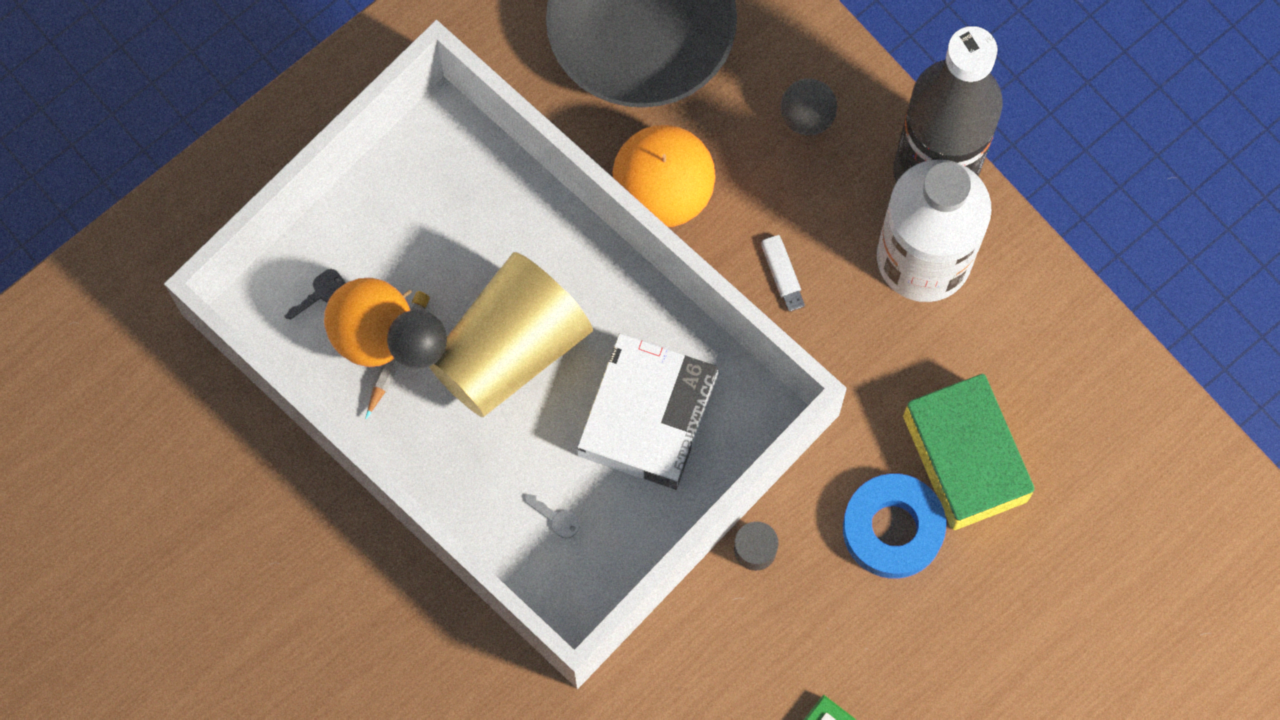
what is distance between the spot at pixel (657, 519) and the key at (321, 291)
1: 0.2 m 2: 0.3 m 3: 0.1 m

2

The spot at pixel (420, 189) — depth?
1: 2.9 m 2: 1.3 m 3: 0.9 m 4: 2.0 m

4

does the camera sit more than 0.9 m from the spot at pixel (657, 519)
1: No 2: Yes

2

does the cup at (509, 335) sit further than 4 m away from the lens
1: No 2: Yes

1

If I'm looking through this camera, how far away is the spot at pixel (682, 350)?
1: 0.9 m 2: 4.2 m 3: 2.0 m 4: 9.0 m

3

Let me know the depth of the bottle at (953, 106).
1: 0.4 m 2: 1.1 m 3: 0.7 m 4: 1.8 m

4

